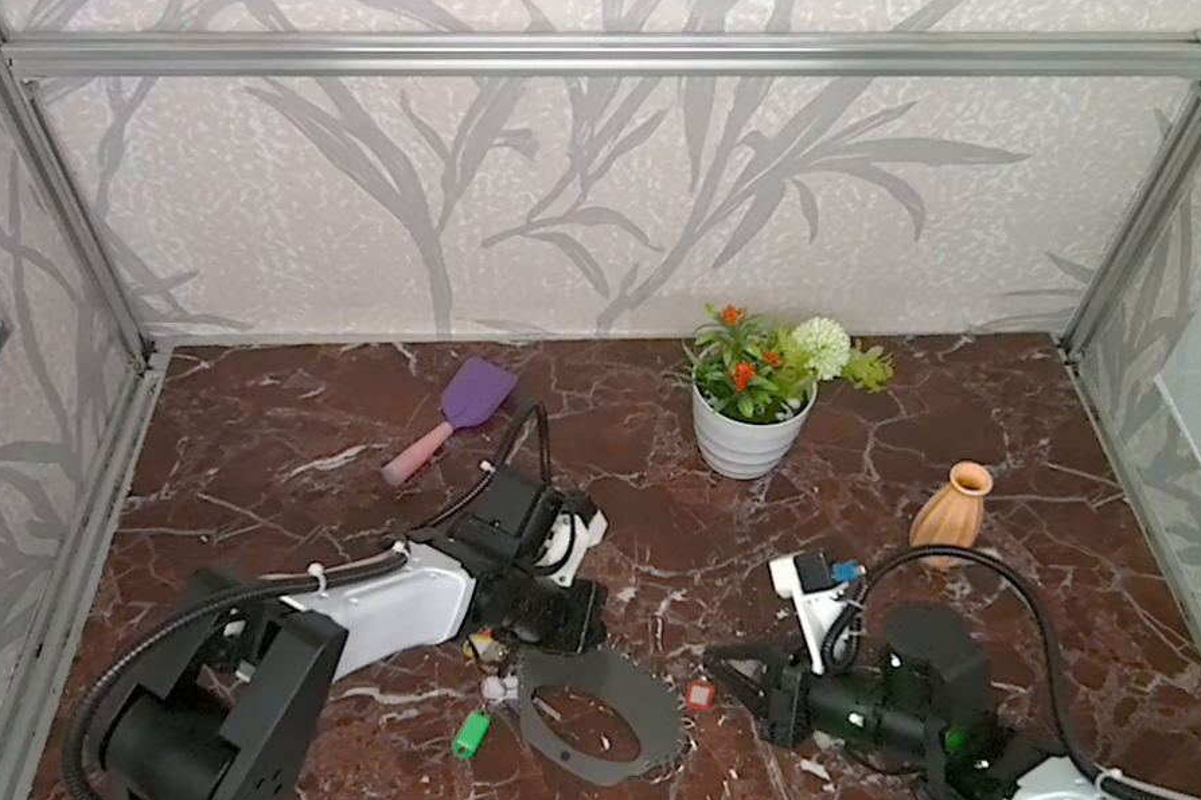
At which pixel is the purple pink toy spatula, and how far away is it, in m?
(478, 389), 1.163 m
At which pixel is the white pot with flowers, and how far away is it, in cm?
(755, 390), 99.4 cm
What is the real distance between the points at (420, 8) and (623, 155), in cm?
26.1
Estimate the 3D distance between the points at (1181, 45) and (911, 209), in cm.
29.3
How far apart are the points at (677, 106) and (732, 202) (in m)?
0.145
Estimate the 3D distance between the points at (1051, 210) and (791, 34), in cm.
39.6
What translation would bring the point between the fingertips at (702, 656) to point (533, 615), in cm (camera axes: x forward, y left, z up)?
-0.2, 14.1, 3.5
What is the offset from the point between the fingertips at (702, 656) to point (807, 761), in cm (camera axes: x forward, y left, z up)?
6.7, -10.4, -11.0
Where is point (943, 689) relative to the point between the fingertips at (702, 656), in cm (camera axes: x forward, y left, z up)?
-16.8, -13.7, 1.7
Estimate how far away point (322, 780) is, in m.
0.888
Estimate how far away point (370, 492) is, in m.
1.090
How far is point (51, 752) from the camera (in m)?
0.905
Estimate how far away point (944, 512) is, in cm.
96.8
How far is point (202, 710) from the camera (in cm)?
51.8
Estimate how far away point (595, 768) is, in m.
0.891
